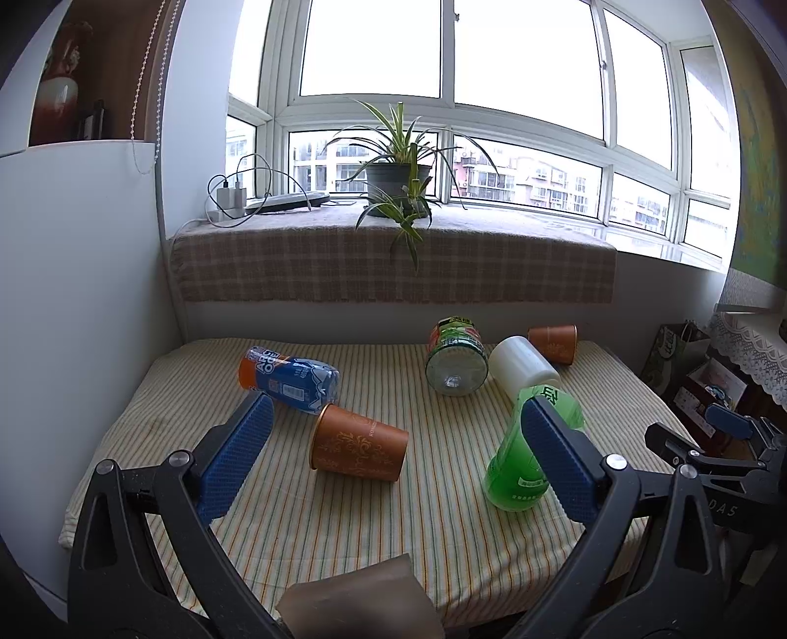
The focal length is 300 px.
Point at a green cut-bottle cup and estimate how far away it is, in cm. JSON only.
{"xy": [515, 482], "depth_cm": 21.4}
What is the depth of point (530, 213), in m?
1.232
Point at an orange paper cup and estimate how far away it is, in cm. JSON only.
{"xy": [356, 445], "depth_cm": 24.9}
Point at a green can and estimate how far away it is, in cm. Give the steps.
Location: (457, 367)
Edge pixels: (428, 356), (486, 356)
Size in the image = 486 - 428 = 58 px
Actual size ~ 7.5 cm
Distance = focal length * actual size / size in the image = 300 * 7.5 / 58 = 38.8 cm
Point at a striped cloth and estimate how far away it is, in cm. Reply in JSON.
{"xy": [296, 524], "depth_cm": 21.3}
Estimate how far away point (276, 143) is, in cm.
102.3
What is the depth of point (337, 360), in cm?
46.8
